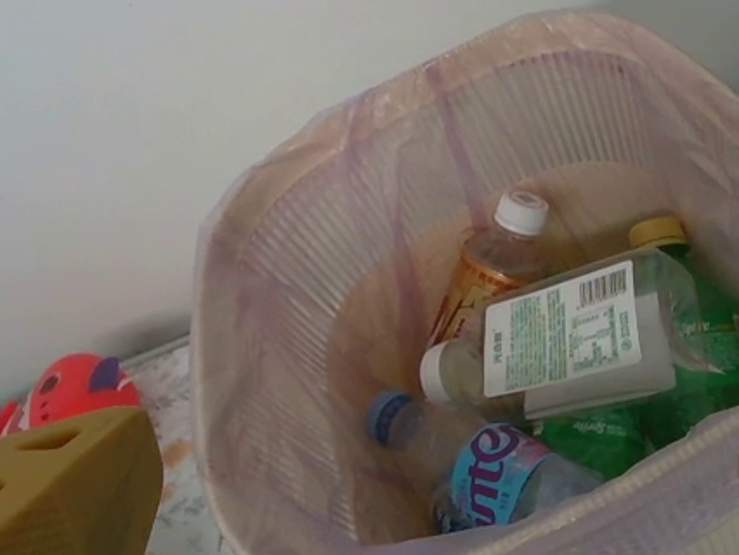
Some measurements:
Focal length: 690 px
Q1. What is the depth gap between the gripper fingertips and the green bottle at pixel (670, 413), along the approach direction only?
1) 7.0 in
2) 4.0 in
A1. 1

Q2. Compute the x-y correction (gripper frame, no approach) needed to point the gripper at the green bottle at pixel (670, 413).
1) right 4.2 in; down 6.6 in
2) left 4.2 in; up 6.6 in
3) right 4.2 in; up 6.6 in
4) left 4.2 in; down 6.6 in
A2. 1

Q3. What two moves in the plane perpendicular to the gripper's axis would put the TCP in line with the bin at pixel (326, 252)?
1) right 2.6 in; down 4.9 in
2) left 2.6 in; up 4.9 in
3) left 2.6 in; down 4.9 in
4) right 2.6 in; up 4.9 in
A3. 3

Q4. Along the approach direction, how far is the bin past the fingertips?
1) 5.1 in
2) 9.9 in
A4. 2

